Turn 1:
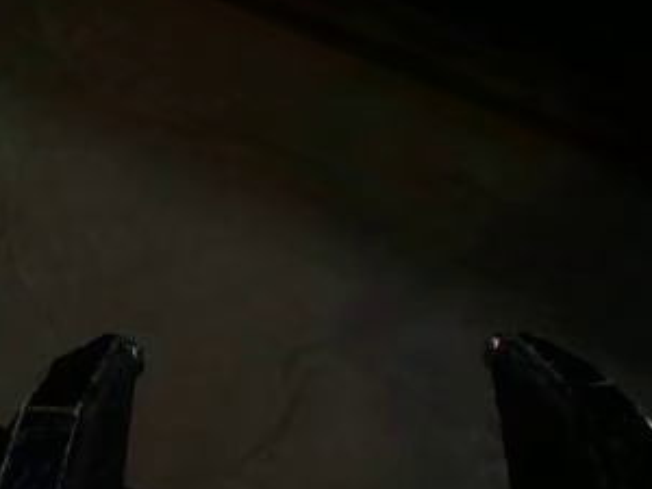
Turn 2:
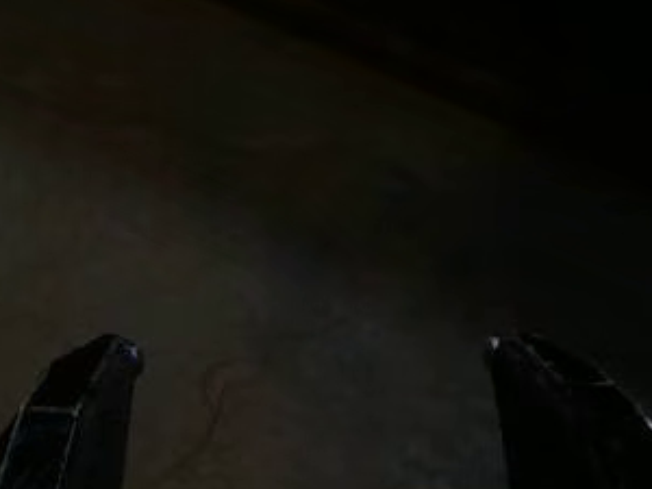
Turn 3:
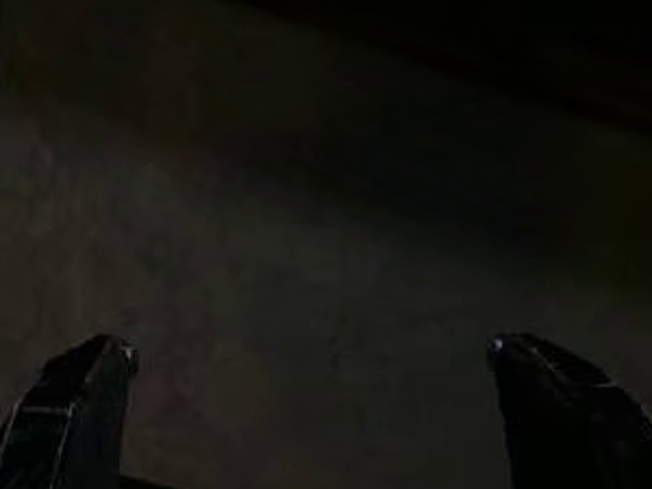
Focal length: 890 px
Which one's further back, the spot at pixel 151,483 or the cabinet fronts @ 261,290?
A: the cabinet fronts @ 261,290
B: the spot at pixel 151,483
B: the spot at pixel 151,483
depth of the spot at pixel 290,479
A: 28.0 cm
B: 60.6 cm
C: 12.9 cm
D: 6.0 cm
A: 28.0 cm
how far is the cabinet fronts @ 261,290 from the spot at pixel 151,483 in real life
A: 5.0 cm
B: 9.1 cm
B: 9.1 cm
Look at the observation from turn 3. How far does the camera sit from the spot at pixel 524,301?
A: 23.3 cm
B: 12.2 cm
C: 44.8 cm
A: 23.3 cm
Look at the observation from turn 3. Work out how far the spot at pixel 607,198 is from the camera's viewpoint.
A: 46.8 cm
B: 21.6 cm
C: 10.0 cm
B: 21.6 cm
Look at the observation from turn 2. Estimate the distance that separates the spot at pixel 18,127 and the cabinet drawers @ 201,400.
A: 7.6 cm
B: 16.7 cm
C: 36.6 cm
A: 7.6 cm
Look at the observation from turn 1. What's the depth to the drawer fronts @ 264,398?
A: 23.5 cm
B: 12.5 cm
A: 23.5 cm
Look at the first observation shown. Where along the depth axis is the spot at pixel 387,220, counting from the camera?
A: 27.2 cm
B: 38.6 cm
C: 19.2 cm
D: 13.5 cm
C: 19.2 cm
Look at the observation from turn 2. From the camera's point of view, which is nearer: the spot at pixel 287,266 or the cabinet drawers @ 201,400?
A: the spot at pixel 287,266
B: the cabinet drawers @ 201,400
A: the spot at pixel 287,266
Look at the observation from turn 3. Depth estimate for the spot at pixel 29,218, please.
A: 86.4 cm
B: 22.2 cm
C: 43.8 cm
B: 22.2 cm
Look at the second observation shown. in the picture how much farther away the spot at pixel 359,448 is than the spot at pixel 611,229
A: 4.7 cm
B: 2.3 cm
A: 4.7 cm
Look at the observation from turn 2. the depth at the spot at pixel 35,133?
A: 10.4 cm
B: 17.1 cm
B: 17.1 cm
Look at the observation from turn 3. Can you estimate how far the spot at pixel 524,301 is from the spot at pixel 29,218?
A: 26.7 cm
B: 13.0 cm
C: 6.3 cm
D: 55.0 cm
B: 13.0 cm
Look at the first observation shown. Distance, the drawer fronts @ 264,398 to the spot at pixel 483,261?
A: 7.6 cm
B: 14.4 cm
A: 7.6 cm
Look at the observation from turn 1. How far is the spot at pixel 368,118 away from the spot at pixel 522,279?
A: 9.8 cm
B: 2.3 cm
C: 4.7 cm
C: 4.7 cm
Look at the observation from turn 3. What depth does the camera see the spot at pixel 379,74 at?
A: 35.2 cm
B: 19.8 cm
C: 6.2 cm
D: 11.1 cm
B: 19.8 cm
